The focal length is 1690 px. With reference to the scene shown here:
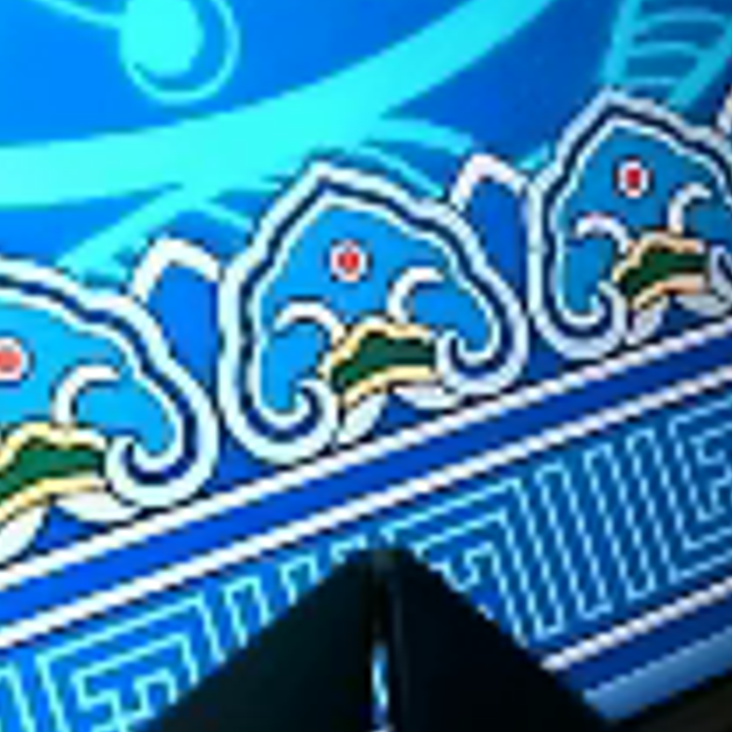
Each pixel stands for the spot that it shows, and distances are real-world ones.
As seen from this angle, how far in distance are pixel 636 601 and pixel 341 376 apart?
0.11 meters

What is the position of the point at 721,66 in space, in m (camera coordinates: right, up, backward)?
(0.112, 0.095, -0.536)

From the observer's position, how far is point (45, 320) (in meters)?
0.43

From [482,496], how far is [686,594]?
0.244 ft

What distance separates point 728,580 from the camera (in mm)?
514

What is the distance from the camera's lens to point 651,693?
0.50 m

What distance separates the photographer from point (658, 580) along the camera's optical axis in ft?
1.65

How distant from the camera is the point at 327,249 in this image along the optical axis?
470mm

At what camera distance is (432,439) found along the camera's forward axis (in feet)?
1.56

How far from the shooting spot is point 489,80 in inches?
19.63

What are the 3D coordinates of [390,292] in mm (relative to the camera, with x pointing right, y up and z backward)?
(7, 21, -477)

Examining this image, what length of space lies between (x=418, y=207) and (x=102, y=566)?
137 mm

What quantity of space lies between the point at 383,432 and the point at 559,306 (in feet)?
0.23

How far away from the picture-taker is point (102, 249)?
44.3cm

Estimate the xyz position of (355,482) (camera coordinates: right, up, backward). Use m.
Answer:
(-0.003, -0.032, -0.465)

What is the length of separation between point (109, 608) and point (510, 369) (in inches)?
5.39

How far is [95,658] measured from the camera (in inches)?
16.90

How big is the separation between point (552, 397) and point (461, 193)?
0.07 meters
